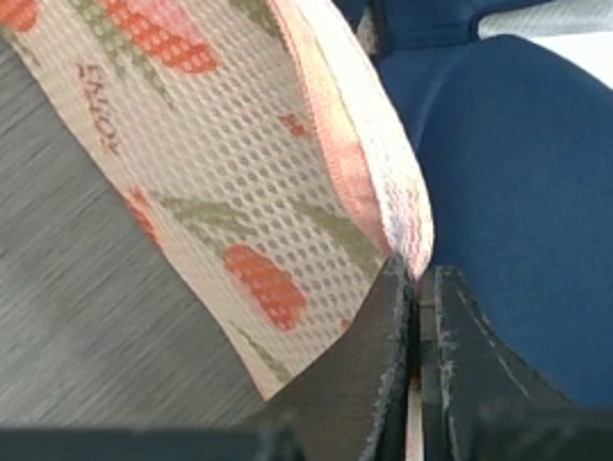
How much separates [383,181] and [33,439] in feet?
0.37

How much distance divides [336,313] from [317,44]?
2.23 inches

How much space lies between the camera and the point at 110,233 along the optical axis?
0.977 feet

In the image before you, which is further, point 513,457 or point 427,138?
point 427,138

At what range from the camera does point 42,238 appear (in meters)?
0.30

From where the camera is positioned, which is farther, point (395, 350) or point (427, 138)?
point (427, 138)

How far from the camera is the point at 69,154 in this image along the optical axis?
302 mm

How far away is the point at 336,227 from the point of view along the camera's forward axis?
0.553ft

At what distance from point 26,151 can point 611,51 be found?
196mm

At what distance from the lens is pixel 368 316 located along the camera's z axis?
0.12 m

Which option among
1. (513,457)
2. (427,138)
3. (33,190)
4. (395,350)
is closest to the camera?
(513,457)

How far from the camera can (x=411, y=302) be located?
0.438 ft

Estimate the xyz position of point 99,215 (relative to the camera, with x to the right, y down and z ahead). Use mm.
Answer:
(-65, -5, 299)

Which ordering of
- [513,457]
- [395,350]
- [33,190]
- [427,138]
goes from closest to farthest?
[513,457]
[395,350]
[427,138]
[33,190]

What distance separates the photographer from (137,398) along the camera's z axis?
0.944 feet

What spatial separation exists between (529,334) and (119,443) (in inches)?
9.39

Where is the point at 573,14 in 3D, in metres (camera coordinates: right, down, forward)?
(0.091, -0.074, 0.295)

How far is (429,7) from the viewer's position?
0.939 ft

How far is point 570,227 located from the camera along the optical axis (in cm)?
26.6

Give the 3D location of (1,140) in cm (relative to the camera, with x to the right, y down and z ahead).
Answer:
(-9.6, -2.9, 30.3)

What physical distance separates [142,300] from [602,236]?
5.72 inches

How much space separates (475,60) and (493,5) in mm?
23
